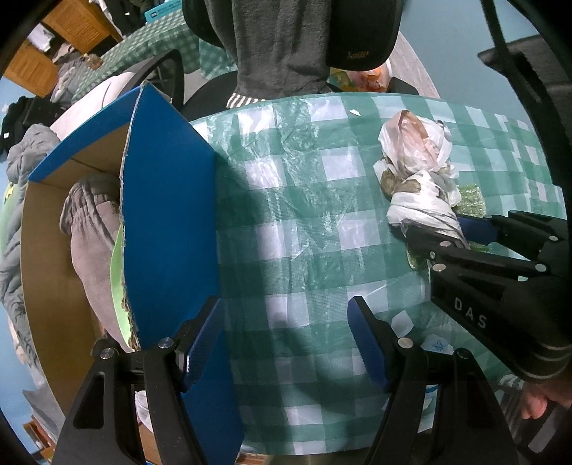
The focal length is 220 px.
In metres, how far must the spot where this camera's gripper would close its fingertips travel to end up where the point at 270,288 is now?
0.054

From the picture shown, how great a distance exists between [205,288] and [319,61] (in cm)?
45.2

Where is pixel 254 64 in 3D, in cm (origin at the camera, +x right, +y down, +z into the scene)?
(-7.2, -41.0, 38.3)

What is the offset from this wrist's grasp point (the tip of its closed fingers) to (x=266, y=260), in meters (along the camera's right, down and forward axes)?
(-0.015, -0.019, 0.054)

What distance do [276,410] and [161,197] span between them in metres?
0.216

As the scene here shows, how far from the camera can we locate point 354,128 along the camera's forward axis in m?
0.182

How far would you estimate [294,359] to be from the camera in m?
0.177

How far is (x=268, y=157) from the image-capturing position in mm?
188

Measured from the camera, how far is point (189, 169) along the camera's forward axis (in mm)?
143

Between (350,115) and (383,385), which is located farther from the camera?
(350,115)

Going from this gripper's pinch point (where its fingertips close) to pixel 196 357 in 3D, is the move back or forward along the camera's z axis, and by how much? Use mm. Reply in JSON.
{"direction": "back", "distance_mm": 57}

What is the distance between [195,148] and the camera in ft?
0.497

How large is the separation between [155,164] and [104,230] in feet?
0.393

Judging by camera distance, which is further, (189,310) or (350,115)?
(350,115)

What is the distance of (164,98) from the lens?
10.1 centimetres

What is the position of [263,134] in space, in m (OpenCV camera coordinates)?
(-0.020, -0.101, 0.190)

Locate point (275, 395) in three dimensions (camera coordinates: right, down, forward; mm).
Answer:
(-9, 149, 176)

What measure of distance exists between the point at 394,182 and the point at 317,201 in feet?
0.220

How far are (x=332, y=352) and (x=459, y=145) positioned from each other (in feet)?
0.839

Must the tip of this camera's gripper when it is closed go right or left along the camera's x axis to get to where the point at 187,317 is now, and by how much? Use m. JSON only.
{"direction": "left", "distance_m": 0.060}

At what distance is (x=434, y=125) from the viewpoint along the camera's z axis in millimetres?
136

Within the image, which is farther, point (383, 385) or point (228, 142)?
point (228, 142)

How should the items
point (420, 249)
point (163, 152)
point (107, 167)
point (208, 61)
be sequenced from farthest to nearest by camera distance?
point (208, 61)
point (107, 167)
point (420, 249)
point (163, 152)

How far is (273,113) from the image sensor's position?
19.0cm

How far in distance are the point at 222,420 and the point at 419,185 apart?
0.243 m

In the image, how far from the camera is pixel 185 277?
5.06 inches

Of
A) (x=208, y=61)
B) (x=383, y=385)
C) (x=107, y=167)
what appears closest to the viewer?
(x=383, y=385)
